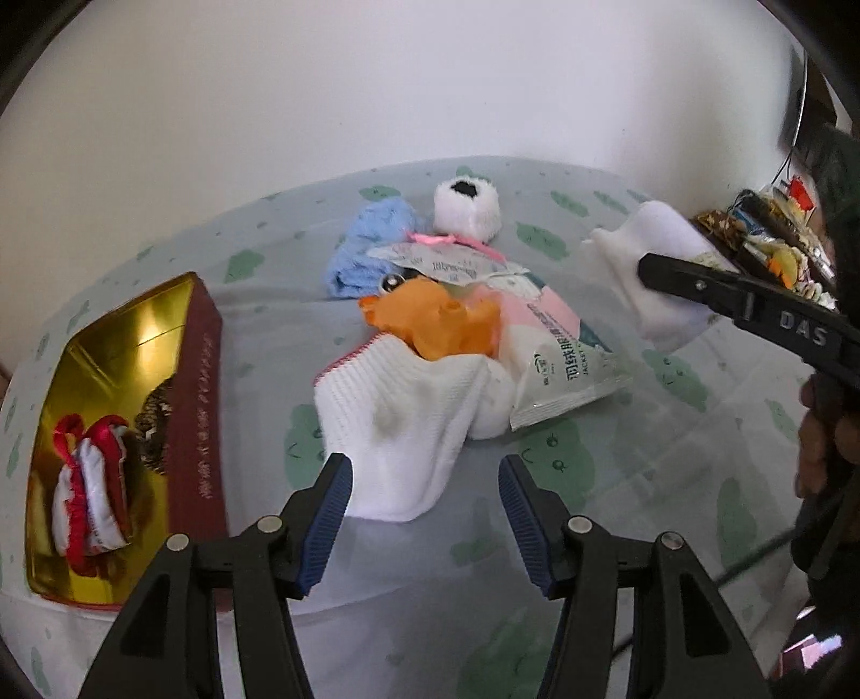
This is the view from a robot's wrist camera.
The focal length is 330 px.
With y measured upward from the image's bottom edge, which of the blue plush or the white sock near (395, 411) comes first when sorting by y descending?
The blue plush.

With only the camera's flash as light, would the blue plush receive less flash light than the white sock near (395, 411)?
Yes.

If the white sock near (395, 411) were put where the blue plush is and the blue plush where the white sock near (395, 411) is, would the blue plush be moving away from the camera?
No.

